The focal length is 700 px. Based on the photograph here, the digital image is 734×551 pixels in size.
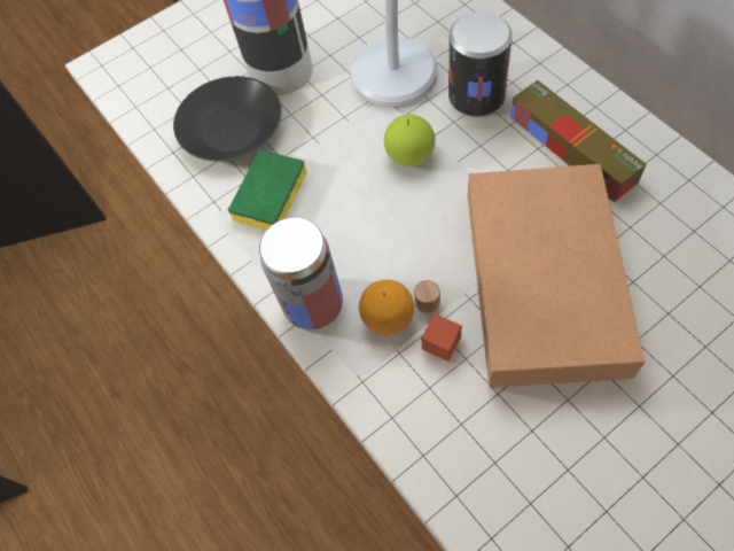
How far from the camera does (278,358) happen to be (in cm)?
171.1

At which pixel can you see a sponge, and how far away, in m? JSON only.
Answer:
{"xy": [267, 189], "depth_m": 0.848}

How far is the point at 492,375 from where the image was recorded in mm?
701

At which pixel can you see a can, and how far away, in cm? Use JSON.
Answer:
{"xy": [478, 63], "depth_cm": 81.6}

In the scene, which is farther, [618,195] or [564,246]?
[618,195]

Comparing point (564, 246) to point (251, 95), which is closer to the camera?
point (564, 246)

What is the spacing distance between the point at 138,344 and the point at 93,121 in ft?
2.517

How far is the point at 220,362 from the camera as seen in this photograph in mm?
1722

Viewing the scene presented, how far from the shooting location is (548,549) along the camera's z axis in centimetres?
65.5

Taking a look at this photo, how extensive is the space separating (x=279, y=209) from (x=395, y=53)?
25.9cm

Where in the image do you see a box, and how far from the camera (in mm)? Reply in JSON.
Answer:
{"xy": [576, 138], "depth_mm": 825}

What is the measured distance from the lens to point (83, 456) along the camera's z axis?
1.644m

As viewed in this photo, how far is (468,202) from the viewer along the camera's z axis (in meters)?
0.835

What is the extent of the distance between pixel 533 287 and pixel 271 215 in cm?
31.5

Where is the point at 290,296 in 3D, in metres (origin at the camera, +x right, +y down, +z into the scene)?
(-0.076, 0.021, 0.706)

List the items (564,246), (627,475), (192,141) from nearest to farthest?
1. (627,475)
2. (564,246)
3. (192,141)

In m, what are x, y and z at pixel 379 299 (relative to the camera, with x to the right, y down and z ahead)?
(0.013, 0.024, 0.732)

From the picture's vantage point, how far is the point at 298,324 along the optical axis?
2.523ft

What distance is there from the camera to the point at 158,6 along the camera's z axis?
7.670 feet

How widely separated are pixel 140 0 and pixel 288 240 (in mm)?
2004
